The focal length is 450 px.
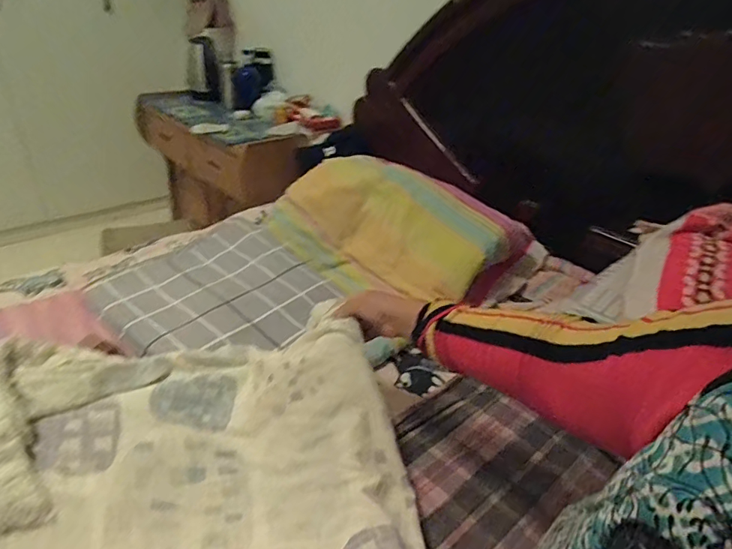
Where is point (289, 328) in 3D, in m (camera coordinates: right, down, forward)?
(-0.139, 0.099, 0.830)

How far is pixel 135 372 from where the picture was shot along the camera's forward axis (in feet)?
2.175

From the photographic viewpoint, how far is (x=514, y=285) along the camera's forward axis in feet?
3.706

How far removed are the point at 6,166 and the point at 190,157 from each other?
1031mm

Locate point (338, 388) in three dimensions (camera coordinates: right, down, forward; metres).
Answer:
(-0.038, 0.159, 0.631)

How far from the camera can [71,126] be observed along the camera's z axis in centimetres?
210.5

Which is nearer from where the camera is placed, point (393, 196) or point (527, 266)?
point (393, 196)

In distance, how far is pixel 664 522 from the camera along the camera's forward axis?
0.202 metres

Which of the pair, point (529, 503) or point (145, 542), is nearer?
point (145, 542)

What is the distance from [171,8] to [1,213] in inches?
48.95

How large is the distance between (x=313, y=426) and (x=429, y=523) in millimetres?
204

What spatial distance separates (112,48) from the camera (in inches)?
80.39

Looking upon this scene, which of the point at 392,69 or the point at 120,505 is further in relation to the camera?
the point at 392,69

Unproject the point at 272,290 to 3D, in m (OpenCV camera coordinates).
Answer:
(-0.189, 0.033, 0.919)

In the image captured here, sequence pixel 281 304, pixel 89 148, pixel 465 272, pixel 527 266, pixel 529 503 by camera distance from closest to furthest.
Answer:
pixel 529 503, pixel 281 304, pixel 465 272, pixel 527 266, pixel 89 148

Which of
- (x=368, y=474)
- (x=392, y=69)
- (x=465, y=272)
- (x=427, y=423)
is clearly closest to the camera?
(x=368, y=474)

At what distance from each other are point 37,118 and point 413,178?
1862mm

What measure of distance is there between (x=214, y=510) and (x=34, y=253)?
233.3 centimetres

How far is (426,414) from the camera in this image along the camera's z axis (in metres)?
0.788

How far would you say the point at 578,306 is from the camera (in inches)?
30.21

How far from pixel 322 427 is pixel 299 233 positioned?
522 millimetres

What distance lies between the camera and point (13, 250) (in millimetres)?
2247

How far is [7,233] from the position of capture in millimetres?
2190
